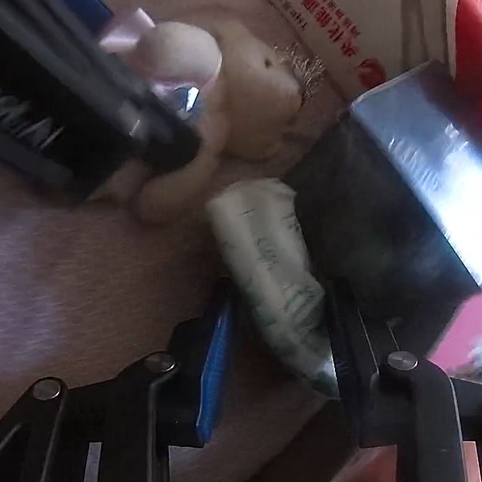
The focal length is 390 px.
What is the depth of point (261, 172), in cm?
15.2
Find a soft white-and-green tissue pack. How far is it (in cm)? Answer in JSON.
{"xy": [268, 256], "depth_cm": 10.4}
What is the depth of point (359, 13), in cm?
16.4
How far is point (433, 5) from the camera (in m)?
0.14
